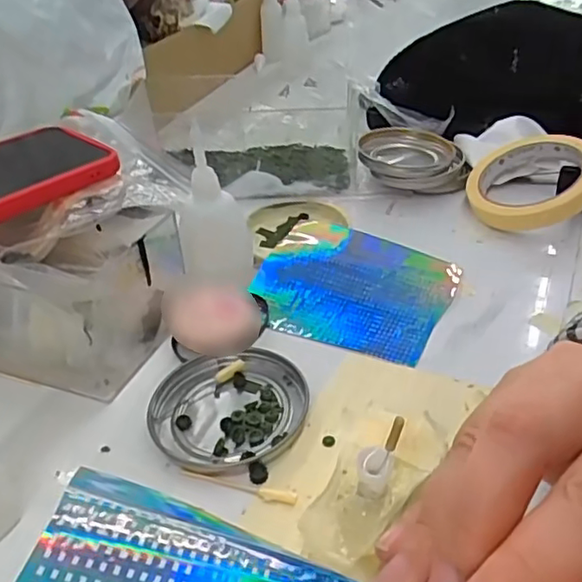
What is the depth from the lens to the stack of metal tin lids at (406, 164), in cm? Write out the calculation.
Opposite edges: (357, 151), (468, 170)
Physical size across the line of sight ≈ 9.3 cm
Apparent size = √((468 − 357)² + (170 − 151)²) = 113 px
Focal length ≈ 610 px
Distance from the camera = focal length × physical size / apparent size = 610 × 9.3 / 113 = 50.2 cm
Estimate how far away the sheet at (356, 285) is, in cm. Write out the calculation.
Opposite edges: (258, 264), (443, 315)
Physical size across the line of sight ≈ 12.5 cm
Apparent size = √((443 − 258)² + (315 − 264)²) = 192 px
Distance from the camera = focal length × physical size / apparent size = 610 × 12.5 / 192 = 39.7 cm
